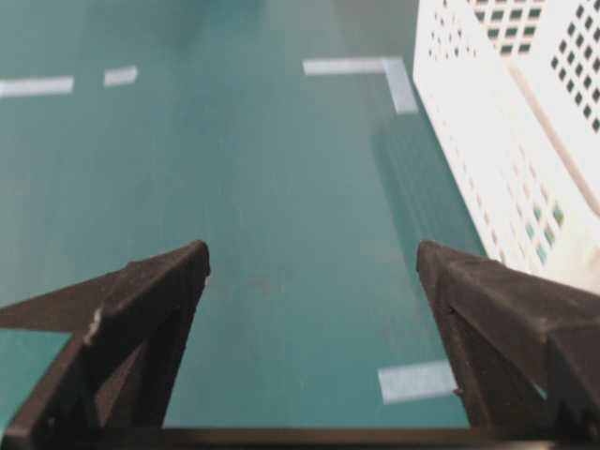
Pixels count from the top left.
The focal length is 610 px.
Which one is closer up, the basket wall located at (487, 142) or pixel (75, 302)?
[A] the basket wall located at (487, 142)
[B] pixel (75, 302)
B
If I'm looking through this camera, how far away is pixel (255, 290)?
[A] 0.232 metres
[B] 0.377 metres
B
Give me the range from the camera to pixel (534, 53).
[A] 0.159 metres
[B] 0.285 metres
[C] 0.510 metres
C
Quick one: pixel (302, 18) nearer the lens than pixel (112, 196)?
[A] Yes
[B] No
B
